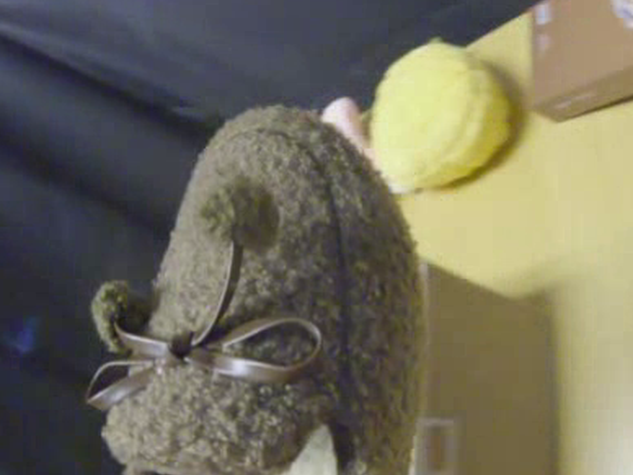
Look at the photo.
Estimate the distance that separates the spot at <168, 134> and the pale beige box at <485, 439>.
90 cm
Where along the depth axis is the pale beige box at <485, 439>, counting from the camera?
30 cm
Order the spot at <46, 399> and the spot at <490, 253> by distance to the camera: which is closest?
The spot at <490, 253>
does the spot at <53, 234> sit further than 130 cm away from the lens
No
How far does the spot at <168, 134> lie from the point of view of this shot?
102 cm
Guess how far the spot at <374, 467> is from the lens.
12 cm
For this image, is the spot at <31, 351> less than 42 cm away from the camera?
No
